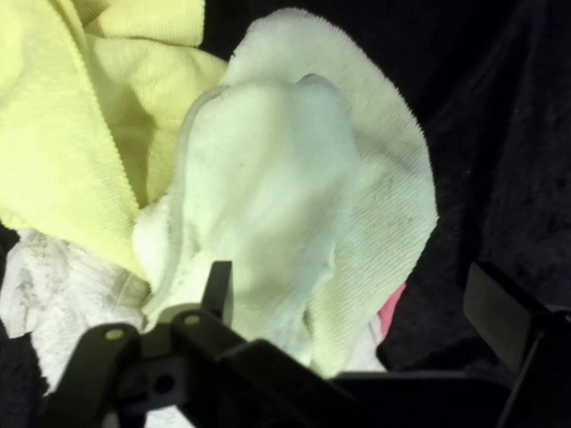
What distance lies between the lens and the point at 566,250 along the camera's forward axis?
11.76 inches

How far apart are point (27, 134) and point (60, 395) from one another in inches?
5.45

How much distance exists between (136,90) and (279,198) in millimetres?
98

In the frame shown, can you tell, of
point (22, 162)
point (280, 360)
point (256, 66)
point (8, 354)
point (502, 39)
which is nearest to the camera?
point (280, 360)

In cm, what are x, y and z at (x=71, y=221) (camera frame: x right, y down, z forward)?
(-9.9, 0.3, 19.8)

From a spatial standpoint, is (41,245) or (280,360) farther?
(41,245)

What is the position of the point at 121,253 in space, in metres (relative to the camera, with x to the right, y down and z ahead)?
(-0.079, 0.019, 0.208)

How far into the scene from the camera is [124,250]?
20.7 cm

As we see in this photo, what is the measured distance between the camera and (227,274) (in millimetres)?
144

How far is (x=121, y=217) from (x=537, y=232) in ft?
0.86

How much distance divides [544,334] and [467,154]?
7.59 inches

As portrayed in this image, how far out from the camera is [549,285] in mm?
308

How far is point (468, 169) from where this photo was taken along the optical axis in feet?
0.93

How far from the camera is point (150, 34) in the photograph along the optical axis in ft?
0.69

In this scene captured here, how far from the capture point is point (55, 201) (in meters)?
0.19

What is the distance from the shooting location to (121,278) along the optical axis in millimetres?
223

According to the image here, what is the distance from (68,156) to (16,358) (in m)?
0.27

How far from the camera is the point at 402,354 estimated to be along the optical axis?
33.5 cm

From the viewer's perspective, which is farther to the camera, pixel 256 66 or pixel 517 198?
pixel 517 198

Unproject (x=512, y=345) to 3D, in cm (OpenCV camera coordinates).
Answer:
(6.8, 4.0, 13.3)

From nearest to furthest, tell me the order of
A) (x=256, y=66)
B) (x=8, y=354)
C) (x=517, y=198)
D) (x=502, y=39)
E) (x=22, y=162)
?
(x=22, y=162)
(x=256, y=66)
(x=502, y=39)
(x=517, y=198)
(x=8, y=354)

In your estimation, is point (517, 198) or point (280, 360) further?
point (517, 198)

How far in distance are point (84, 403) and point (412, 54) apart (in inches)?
9.82
